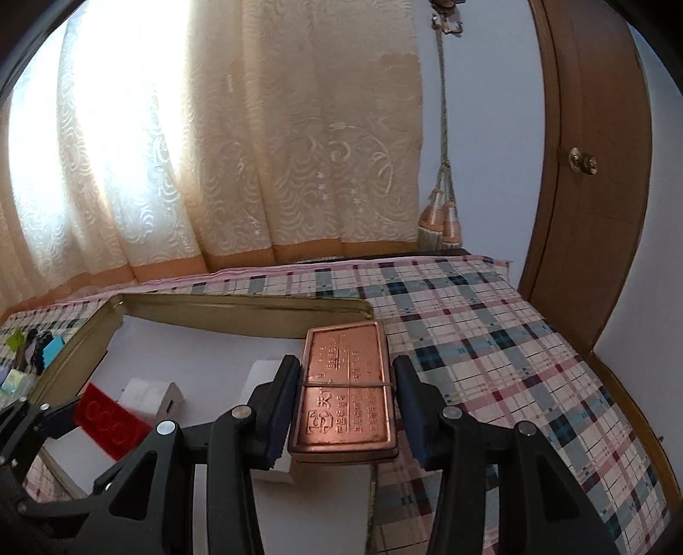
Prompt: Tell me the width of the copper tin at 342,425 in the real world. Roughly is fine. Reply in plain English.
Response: To fit around the copper tin at 342,425, the fingers should spread 4 cm.

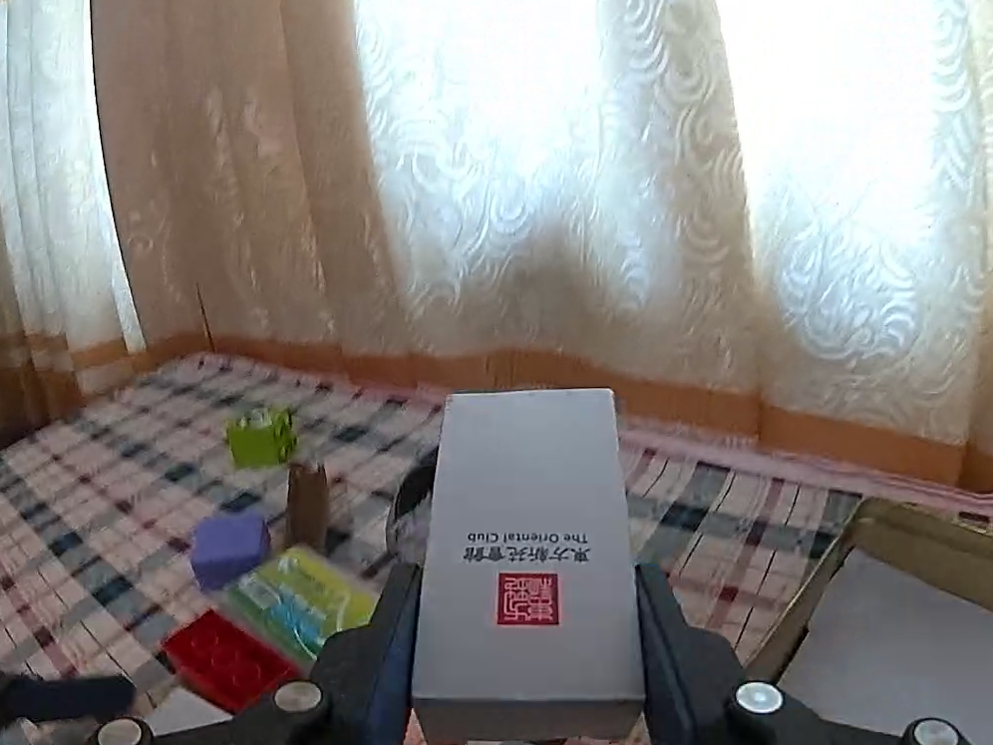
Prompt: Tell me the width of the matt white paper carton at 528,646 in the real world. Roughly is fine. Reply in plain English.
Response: To fit around the matt white paper carton at 528,646, the fingers should spread 4 cm.

